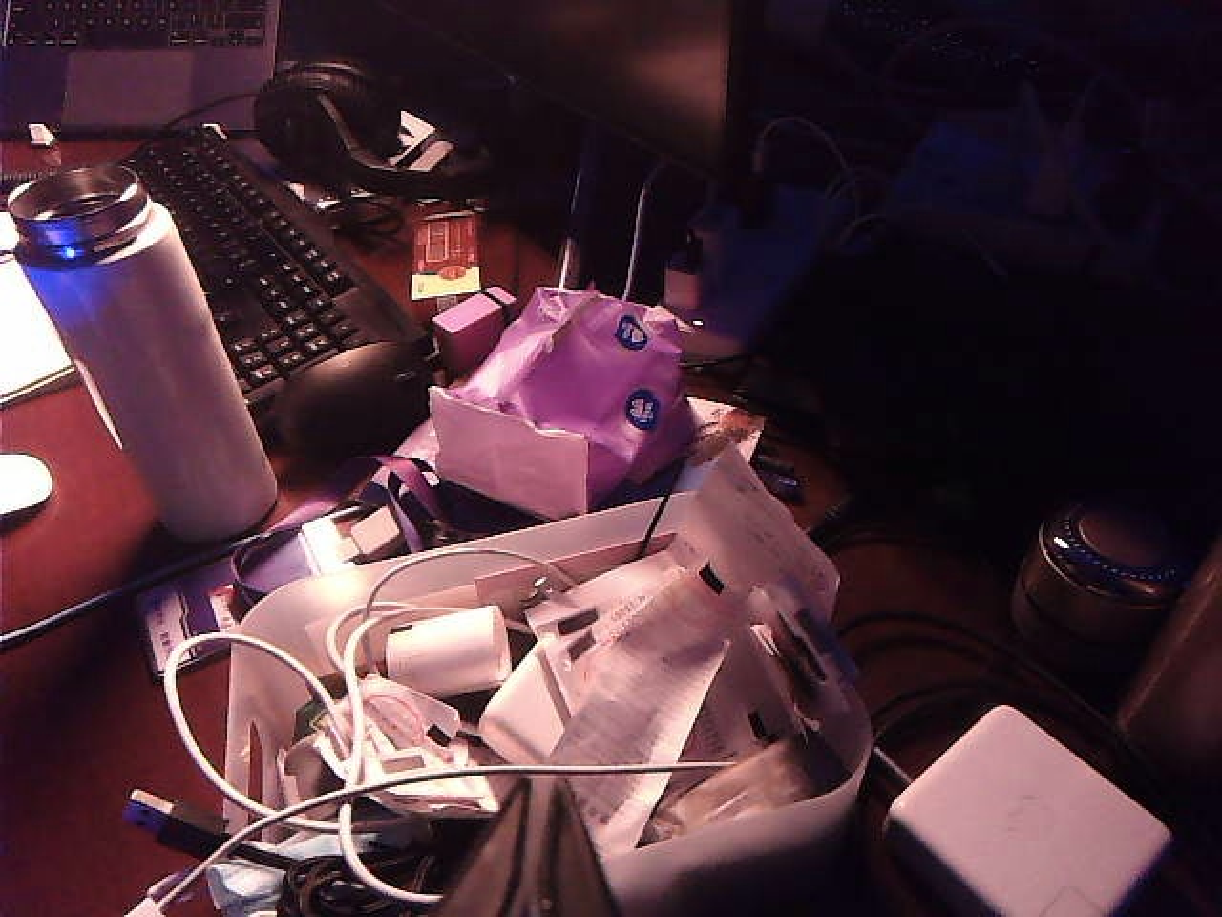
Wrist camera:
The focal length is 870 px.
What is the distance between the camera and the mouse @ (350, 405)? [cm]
52.2 centimetres.
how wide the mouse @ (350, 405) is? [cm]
6.4 centimetres.
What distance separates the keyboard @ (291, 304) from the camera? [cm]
60.7 centimetres.
